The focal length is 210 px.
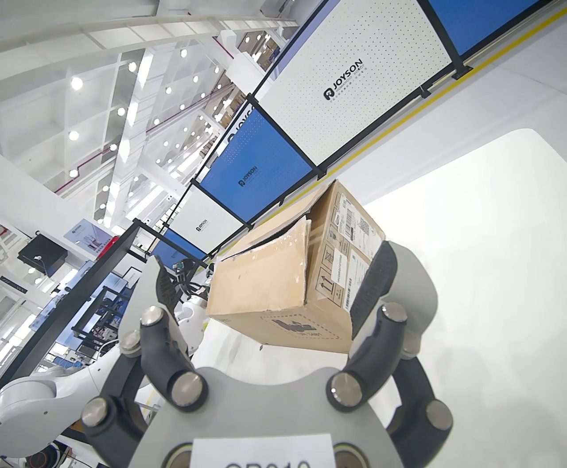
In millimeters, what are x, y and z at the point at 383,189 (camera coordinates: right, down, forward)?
(766, -313, 1529)

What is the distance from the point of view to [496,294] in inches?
9.28

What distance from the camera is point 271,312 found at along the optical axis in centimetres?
29.3

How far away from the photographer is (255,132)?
241.1 cm

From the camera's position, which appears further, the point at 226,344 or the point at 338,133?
the point at 338,133

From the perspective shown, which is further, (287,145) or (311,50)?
(287,145)

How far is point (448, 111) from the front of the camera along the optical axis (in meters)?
1.485

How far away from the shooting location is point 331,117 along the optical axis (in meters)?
2.165

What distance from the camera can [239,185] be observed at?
294.8cm

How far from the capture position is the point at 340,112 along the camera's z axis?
2110 millimetres

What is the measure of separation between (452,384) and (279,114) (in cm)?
247.3

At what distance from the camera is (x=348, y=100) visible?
2025mm

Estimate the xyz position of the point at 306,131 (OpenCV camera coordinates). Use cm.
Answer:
(31.7, -110.2, 230.5)

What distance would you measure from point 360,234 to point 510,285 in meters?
0.195

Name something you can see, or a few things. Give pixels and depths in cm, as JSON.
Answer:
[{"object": "box", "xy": [327, 247], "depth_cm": 29.8}]

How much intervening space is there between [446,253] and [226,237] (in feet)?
11.605

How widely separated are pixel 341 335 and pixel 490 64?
92.85 inches

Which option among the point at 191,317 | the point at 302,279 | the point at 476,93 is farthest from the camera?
the point at 476,93
